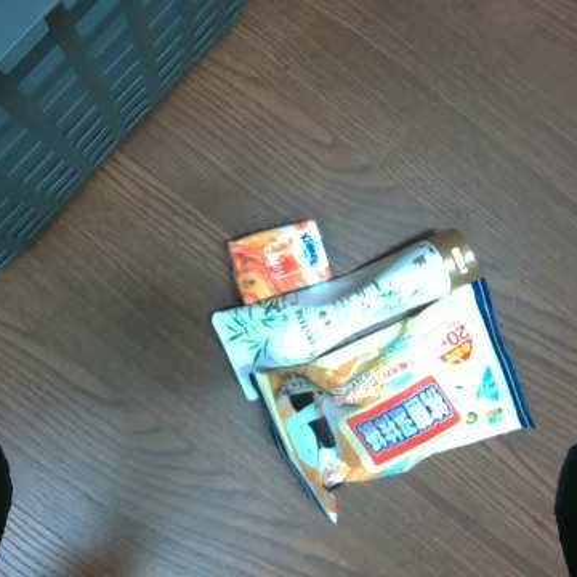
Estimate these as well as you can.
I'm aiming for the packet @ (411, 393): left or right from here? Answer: Right
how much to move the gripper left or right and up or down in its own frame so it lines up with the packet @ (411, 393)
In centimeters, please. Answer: Right: 10.8 centimeters; down: 18.6 centimeters
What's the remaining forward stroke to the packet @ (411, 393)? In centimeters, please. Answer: ~26.8 centimeters
